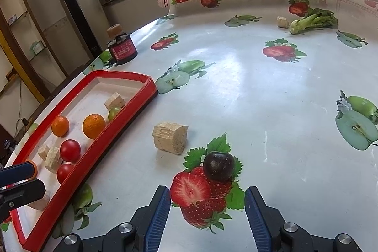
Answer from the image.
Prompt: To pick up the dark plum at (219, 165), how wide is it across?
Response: approximately 2.7 cm

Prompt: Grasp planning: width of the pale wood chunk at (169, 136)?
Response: approximately 3.6 cm

